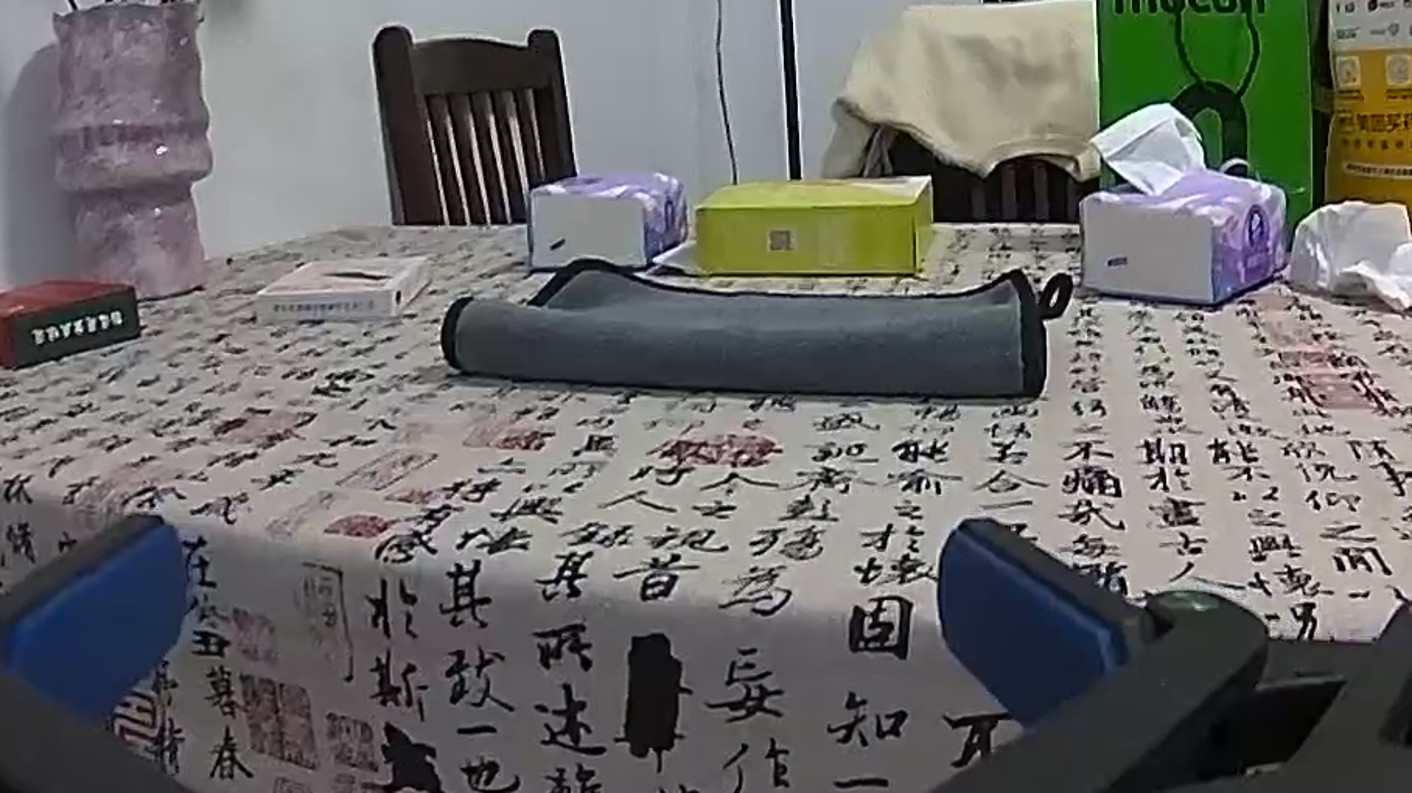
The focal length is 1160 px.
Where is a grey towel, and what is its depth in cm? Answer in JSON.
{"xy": [610, 328], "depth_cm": 56.0}
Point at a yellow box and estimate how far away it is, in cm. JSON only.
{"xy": [775, 223], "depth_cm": 83.6}
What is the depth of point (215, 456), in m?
0.484
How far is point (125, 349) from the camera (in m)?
0.711
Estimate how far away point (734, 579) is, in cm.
33.0
